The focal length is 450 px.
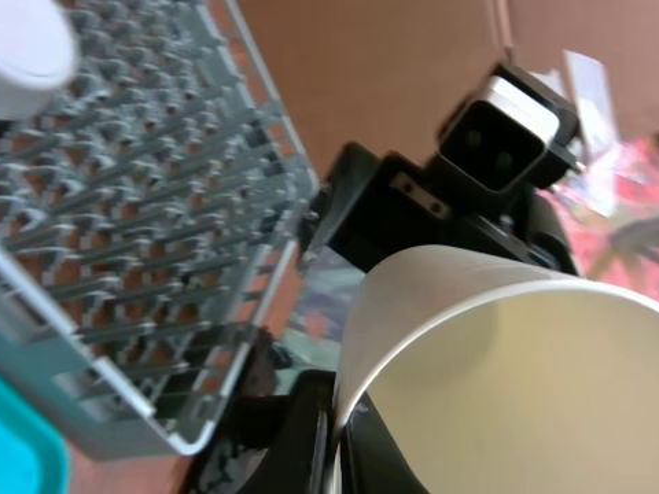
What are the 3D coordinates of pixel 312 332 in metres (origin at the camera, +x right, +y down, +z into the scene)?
(-0.049, 0.247, 1.283)

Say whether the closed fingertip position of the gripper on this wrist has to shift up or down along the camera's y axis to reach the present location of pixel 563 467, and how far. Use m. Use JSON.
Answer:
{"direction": "down", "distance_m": 0.023}

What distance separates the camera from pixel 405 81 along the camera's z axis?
81.2 cm

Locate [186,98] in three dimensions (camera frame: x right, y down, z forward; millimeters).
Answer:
(-198, -206, 618)

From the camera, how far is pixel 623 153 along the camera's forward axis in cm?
87.2

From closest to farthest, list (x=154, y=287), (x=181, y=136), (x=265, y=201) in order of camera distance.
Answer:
1. (x=154, y=287)
2. (x=181, y=136)
3. (x=265, y=201)

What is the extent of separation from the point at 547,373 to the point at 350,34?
2.546 ft

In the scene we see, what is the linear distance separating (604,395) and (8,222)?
1.406 ft

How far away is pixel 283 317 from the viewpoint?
0.750 metres

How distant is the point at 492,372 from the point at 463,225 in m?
0.110

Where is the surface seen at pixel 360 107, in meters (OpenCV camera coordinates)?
(0.059, -0.267, 0.854)

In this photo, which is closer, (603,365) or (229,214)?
(603,365)

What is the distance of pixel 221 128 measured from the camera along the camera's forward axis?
0.660 m

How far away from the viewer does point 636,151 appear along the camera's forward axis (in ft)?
2.839

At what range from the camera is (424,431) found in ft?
0.449

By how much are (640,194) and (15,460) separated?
1.082 m

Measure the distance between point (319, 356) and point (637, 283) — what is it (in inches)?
31.69

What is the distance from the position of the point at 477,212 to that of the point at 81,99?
420 millimetres

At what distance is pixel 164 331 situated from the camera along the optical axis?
0.485 m

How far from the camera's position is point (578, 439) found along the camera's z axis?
11.4cm

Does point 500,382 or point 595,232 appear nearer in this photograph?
point 500,382

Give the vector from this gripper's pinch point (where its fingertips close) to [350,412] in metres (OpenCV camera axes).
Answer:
(0.004, -0.005, -0.018)

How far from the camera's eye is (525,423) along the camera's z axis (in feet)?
0.421

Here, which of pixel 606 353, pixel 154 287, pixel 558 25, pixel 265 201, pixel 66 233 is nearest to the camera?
pixel 606 353

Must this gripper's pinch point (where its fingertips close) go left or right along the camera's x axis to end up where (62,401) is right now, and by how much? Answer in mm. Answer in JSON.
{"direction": "left", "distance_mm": 215}

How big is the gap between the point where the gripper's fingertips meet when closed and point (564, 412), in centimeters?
7.1

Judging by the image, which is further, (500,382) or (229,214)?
(229,214)
